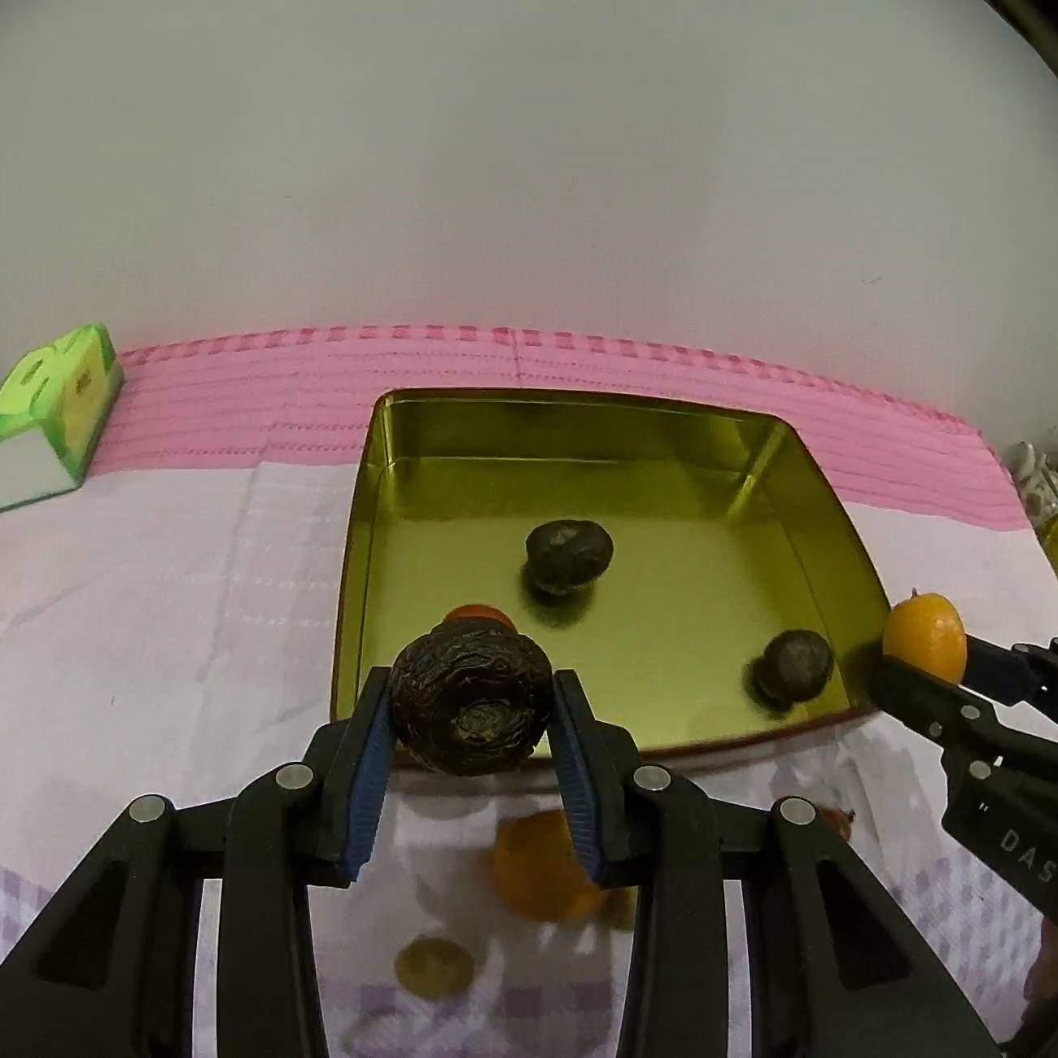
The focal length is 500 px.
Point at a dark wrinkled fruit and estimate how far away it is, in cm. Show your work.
Position in the image: (470, 704)
Edge pixels: (468, 612), (471, 776)
Size in pixels = sqrt((471 - 468)**2 + (776 - 612)**2) = 164 px
Real size ~ 3.7 cm
Depth = focal length * real size / size in pixels = 500 * 3.7 / 164 = 11.3 cm
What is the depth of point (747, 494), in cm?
27.6
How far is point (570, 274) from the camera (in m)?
0.333
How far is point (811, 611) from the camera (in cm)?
22.7
